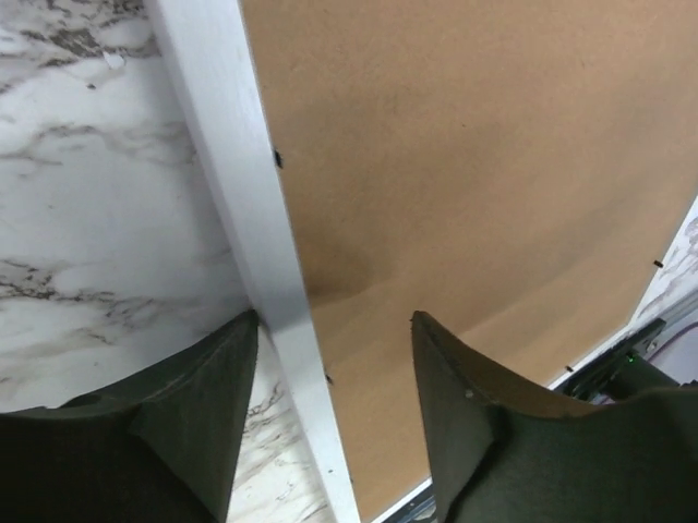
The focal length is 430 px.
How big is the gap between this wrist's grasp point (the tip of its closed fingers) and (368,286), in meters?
0.026

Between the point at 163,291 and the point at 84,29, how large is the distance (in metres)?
0.069

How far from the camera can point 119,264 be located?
0.378 feet

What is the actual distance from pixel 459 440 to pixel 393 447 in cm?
20.8

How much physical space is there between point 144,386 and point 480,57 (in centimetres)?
13.5

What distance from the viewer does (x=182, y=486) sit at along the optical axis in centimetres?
8.3

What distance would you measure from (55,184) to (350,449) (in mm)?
199

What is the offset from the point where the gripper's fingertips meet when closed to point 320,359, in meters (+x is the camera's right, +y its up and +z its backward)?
(-0.007, -0.019, -0.025)

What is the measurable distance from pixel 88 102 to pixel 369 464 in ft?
0.810

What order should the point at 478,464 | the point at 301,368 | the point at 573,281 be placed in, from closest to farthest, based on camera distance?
the point at 478,464
the point at 301,368
the point at 573,281

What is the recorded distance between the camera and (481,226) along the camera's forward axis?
189 mm

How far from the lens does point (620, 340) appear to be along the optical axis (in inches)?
18.81

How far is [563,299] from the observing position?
0.291m

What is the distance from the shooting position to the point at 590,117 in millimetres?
191

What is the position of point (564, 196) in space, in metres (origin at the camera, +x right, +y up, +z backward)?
(0.108, 0.036, -0.216)

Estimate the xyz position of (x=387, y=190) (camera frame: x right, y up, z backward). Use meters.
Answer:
(0.012, 0.026, -0.147)

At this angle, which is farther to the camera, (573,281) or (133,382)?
(573,281)

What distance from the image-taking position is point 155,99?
0.098 metres

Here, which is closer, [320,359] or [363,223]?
[363,223]

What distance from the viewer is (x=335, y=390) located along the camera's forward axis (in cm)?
19.6

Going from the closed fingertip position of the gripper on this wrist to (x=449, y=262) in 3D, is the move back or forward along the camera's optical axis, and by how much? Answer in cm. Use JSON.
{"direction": "forward", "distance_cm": 4.1}

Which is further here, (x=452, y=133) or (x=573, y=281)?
(x=573, y=281)

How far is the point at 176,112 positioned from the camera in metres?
0.102

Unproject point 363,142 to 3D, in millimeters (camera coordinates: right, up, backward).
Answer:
(3, 38, -131)

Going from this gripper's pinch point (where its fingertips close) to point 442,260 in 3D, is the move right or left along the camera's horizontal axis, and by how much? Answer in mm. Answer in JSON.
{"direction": "right", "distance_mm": 46}

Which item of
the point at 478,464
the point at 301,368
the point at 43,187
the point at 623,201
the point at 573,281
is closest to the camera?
the point at 478,464

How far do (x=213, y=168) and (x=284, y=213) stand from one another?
2.5 centimetres
